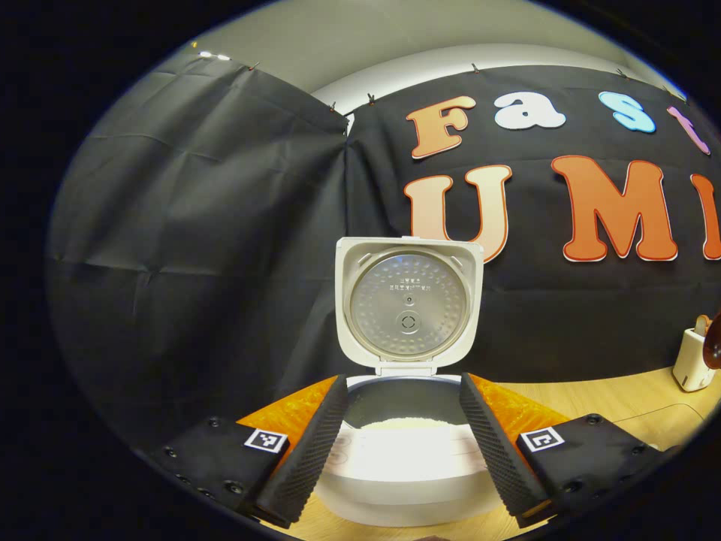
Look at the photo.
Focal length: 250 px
farther one between the spot at (379,318) and the spot at (243,187) = The spot at (243,187)
the spot at (565,317) depth (from camera) = 17.6 inches
real distance the spot at (243,187) to the spot at (404,295) = 24.8 inches
farther target (the spot at (404,295), the spot at (318,246)) = The spot at (318,246)
